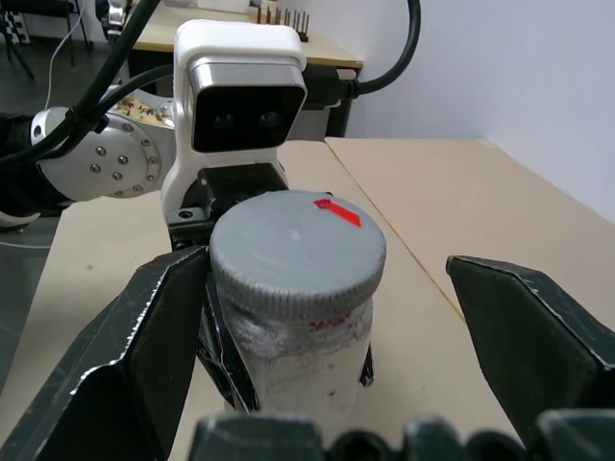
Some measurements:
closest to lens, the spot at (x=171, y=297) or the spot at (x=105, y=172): the spot at (x=171, y=297)
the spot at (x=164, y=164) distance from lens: 23.6 cm
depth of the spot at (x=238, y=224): 10.6 cm
